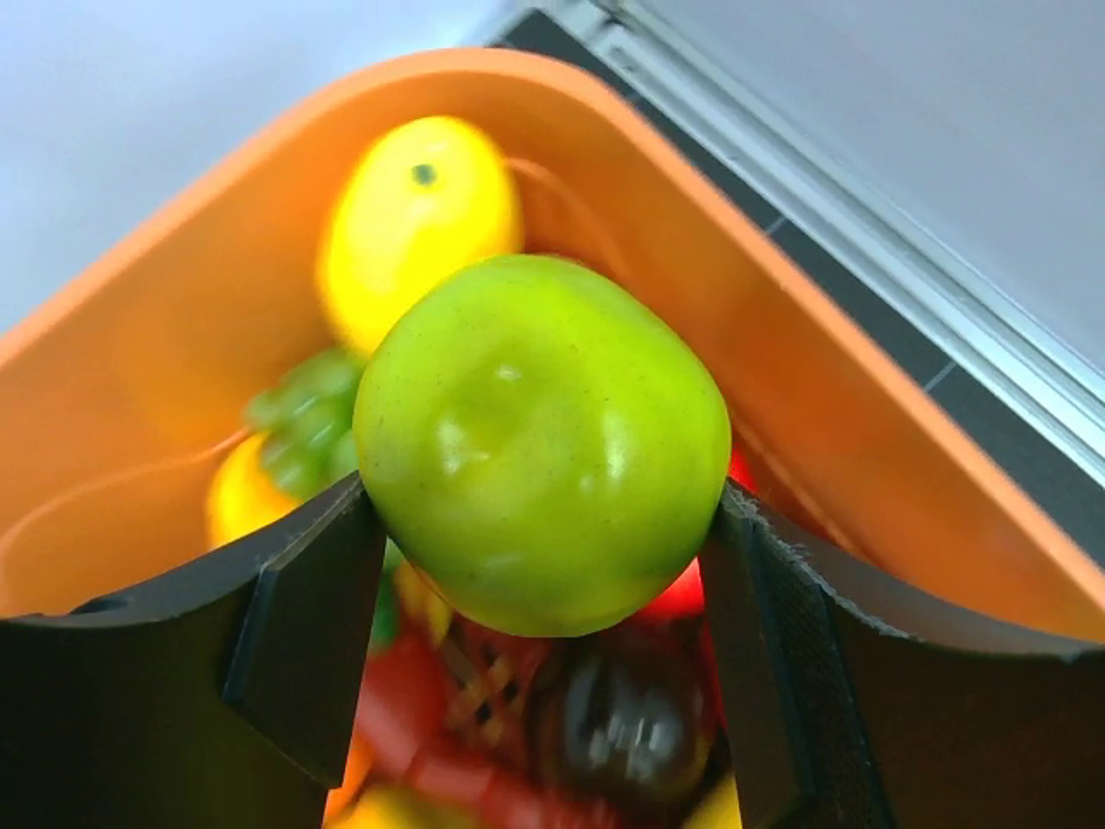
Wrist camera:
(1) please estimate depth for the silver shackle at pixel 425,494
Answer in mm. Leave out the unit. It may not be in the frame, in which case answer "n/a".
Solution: n/a
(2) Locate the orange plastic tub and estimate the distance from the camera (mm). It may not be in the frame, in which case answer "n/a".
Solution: 157,346, 220 mm
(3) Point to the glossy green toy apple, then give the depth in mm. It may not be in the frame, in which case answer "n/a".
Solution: 539,441, 108 mm
